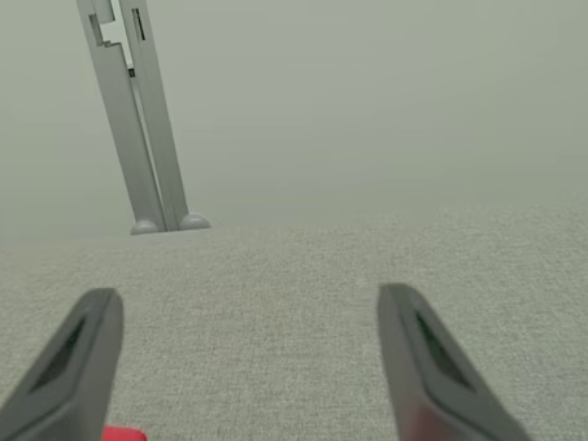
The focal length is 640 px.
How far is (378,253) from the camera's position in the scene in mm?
415

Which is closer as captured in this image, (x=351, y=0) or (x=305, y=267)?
(x=305, y=267)

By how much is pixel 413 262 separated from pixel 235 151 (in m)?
0.44

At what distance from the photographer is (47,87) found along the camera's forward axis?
762 millimetres

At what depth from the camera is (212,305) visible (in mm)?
371

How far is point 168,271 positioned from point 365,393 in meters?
0.18

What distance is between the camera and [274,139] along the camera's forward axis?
2.588 ft

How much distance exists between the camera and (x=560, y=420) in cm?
26.9

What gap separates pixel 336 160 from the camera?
0.80 metres

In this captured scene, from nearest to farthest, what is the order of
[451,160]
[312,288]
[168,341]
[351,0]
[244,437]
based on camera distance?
[244,437], [168,341], [312,288], [351,0], [451,160]

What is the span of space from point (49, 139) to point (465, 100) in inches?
19.81

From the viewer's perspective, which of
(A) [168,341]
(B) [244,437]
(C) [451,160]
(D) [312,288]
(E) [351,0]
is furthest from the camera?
(C) [451,160]

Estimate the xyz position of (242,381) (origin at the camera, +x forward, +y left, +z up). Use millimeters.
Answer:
(305, 25, -78)

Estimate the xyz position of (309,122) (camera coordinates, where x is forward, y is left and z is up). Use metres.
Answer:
(0.780, -0.017, 0.116)

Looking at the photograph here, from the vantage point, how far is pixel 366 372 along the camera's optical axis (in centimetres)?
30.5

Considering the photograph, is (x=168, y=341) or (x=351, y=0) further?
(x=351, y=0)

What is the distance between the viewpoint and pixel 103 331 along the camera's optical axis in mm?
95

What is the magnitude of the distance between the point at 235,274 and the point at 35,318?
127 millimetres

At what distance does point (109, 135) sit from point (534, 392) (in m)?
0.63

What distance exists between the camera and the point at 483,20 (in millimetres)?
730

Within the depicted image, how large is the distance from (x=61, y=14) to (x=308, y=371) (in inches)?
23.24

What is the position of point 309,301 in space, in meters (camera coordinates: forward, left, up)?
(0.367, -0.009, -0.046)

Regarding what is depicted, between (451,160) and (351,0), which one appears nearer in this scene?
(351,0)
